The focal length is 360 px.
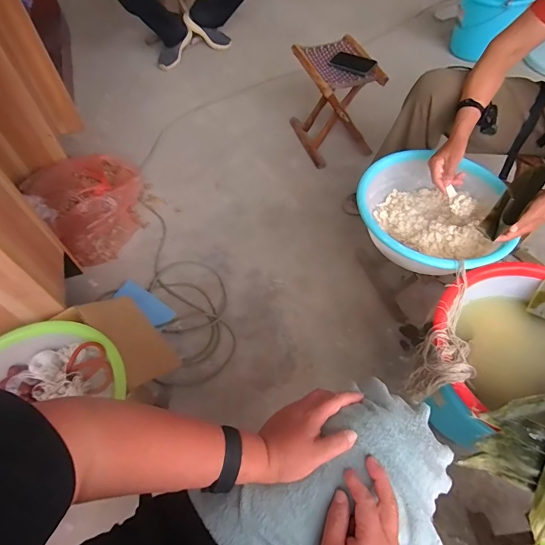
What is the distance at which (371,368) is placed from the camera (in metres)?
1.002

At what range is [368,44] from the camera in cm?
234.1

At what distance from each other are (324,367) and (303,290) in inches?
10.48

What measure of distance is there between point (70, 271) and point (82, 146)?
0.702m

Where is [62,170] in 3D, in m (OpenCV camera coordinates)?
(-0.834, -0.408, 1.433)

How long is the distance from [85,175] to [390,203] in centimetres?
121.4

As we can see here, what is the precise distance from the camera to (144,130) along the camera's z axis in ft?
5.845

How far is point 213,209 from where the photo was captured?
1402 millimetres

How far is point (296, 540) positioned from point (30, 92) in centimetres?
184.1

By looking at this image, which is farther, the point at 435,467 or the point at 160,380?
the point at 160,380

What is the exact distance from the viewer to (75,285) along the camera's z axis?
1205mm

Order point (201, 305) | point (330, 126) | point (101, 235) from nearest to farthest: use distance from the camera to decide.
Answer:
point (201, 305) < point (101, 235) < point (330, 126)

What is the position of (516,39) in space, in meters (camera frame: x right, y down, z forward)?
(0.584, -0.556, 0.861)

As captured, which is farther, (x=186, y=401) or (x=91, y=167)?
(x=91, y=167)

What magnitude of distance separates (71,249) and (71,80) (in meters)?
1.469

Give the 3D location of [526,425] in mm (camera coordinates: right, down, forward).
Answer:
(401, 243, 570)

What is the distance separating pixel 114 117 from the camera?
187.0 centimetres

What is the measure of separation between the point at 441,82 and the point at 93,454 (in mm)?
1049

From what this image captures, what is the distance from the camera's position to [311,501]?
16.26 inches

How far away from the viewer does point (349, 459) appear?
0.428m

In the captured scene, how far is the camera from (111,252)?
1.283m

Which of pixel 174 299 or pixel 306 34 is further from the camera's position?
pixel 306 34

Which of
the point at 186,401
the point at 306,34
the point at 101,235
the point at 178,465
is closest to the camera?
the point at 178,465
